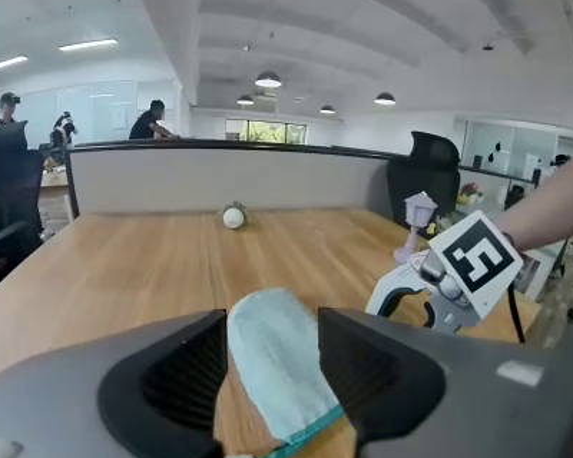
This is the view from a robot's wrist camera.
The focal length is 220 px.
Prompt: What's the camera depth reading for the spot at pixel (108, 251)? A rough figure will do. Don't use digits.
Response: forty-six centimetres

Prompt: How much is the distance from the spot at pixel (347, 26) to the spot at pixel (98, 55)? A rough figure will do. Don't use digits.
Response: five hundred sixty-three centimetres

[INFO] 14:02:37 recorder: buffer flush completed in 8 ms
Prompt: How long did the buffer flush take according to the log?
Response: 8 ms

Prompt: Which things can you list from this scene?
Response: Wooden table, pale blue cloth, lilac lamp-shaped object, grippers, marker, office chairs, partition, hanging lamps, people

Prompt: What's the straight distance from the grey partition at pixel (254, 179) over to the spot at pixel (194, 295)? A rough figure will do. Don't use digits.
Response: fifty-five centimetres

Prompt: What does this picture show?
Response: A gripper's dark jaws reach toward a pale blue cloth on a wooden table in an office, with another handheld gripper bearing a black-and-white marker at the right and people in the background.

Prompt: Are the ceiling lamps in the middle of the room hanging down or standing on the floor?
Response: They are hanging down from the ceiling.

